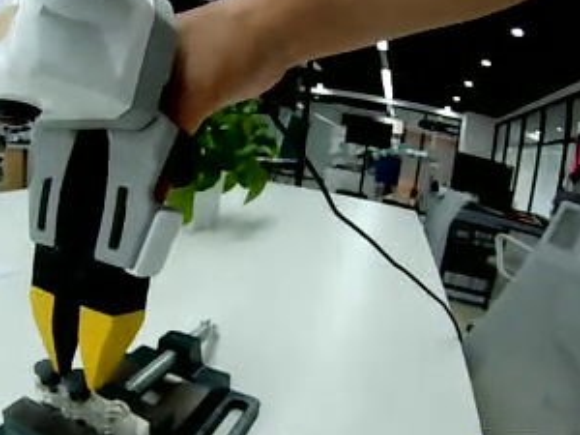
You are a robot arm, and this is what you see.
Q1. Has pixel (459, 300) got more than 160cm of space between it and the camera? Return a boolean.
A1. True

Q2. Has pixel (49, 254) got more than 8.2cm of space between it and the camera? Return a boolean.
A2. True

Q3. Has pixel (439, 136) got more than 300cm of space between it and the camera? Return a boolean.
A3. True

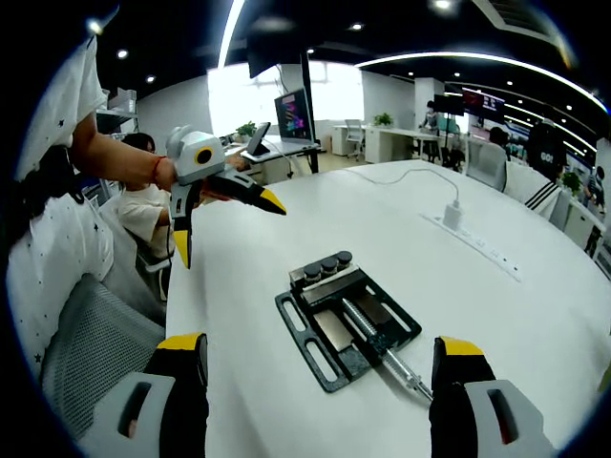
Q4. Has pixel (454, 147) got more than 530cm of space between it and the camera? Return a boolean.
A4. False

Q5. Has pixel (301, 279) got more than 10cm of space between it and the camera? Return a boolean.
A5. True

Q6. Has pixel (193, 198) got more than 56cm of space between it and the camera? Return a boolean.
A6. False

